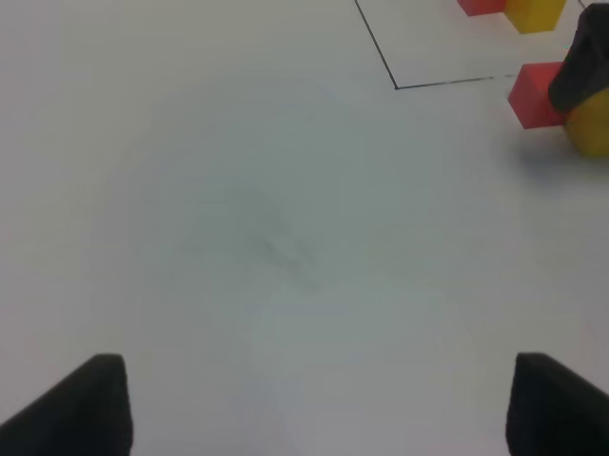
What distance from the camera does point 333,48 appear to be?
44.1 centimetres

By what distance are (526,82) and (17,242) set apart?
330 mm

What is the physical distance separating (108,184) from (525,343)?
25.2 centimetres

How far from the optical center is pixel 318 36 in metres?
0.448

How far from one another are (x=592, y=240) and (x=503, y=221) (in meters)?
0.052

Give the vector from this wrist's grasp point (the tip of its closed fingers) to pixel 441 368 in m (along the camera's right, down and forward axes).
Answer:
(0.061, 0.038, 0.163)

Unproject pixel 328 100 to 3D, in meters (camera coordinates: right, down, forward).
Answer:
(0.013, -0.093, 0.406)

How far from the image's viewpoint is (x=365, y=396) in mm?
276

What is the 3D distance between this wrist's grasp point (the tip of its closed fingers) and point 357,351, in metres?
0.170

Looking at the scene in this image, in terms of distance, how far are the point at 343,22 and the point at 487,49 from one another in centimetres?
11.4

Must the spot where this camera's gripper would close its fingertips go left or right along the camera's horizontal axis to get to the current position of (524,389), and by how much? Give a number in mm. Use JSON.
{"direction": "right", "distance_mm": 37}

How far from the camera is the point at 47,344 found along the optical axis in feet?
0.934

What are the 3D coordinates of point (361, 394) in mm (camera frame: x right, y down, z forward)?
(24, 78, 276)

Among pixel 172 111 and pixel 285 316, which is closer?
pixel 285 316

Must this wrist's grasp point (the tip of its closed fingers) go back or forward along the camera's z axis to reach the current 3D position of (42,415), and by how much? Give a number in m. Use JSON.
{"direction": "back", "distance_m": 0.027}

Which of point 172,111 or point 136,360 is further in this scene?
point 172,111

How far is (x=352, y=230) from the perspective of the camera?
337 millimetres

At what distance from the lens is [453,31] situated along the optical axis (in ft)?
1.518

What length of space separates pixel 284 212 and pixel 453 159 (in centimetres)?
11.9

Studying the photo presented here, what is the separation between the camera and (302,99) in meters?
0.406

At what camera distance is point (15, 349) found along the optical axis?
282mm

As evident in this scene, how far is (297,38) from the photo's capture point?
0.446 meters

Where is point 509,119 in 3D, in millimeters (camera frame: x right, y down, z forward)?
(139, -78, 404)

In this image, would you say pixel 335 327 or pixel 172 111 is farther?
pixel 172 111

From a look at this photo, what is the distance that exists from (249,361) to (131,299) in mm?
71
